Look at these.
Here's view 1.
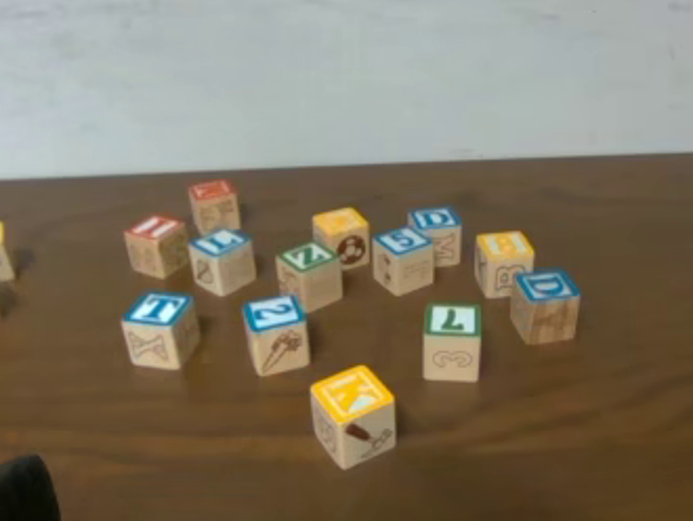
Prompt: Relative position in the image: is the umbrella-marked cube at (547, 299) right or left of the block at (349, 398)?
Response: right

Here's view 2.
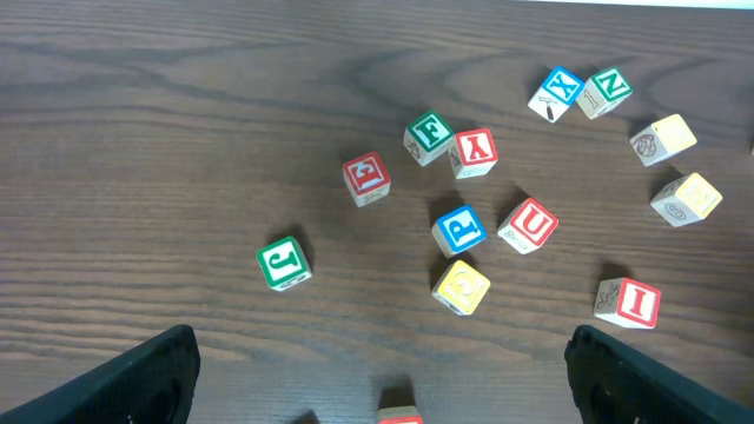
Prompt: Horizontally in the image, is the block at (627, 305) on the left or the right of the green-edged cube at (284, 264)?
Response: right

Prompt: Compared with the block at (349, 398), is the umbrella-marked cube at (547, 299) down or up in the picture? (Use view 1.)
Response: up

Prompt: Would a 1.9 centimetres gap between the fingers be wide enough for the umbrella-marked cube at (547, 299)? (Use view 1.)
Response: no

